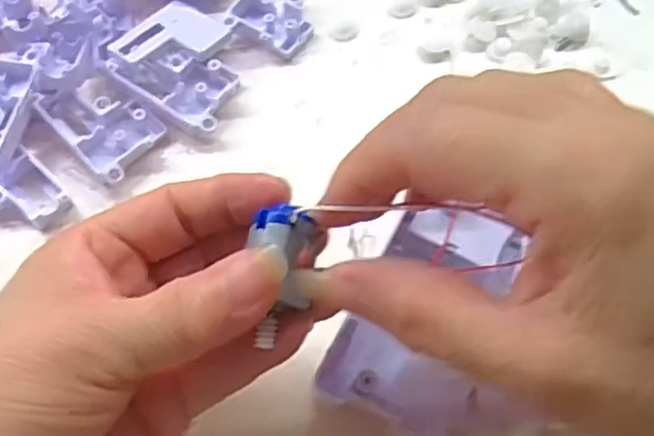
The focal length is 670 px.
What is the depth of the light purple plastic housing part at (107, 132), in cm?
28.8
